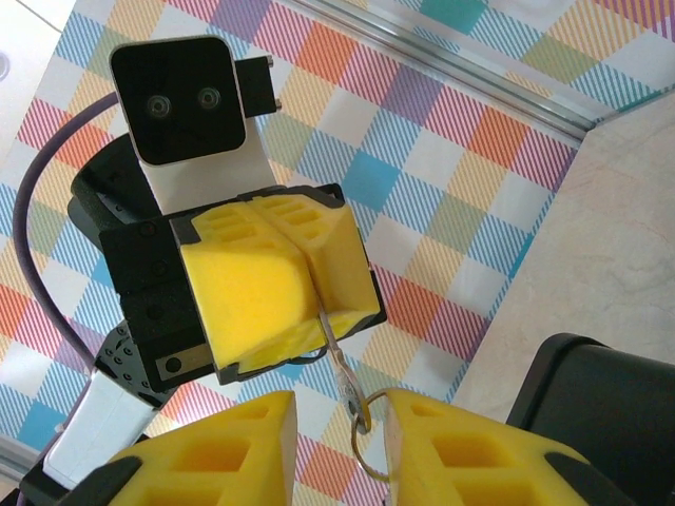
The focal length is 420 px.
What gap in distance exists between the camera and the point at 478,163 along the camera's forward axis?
2.482ft

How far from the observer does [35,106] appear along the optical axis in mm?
778

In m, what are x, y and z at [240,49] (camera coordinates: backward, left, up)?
(-0.762, 0.170, 0.381)

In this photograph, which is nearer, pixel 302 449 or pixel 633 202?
pixel 633 202

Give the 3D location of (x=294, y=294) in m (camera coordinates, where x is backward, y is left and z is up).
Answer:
(-0.093, 0.008, -0.009)

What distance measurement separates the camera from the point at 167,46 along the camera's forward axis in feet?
0.470

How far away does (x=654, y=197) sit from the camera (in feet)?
1.486

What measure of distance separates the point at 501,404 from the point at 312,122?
556 mm

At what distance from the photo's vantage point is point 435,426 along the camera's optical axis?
0.072 metres

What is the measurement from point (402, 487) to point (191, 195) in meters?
0.136

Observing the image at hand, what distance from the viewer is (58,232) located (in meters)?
0.779

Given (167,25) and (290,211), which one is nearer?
(290,211)

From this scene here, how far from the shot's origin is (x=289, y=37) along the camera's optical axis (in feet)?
2.488

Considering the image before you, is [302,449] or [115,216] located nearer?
[115,216]

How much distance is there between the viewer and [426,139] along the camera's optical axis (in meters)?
0.757

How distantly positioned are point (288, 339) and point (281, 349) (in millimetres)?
11
